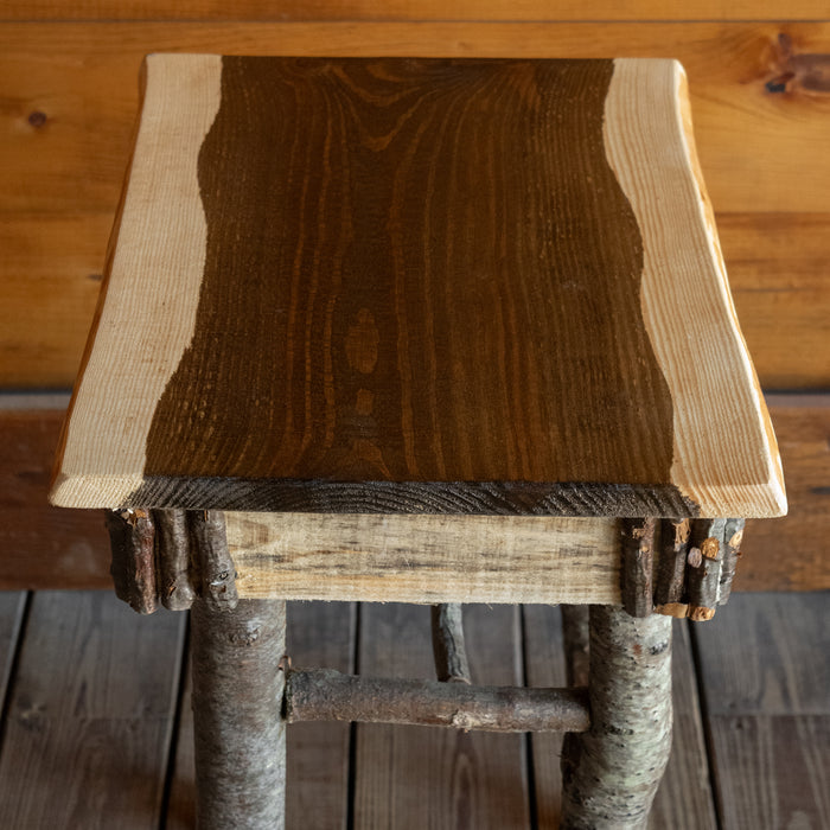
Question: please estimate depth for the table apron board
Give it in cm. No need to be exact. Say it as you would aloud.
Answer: eighty-five centimetres

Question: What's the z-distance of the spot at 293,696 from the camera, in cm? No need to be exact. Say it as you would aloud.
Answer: ninety-nine centimetres

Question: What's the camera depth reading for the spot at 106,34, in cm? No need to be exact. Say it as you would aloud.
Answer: one hundred thirteen centimetres

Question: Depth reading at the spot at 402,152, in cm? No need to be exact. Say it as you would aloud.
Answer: ninety-three centimetres

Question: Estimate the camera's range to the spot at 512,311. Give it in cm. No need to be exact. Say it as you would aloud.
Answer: eighty-four centimetres

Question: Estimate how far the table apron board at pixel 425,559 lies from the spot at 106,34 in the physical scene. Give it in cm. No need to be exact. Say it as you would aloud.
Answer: forty-seven centimetres

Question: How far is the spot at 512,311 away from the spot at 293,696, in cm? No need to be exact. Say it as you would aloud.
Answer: twenty-nine centimetres

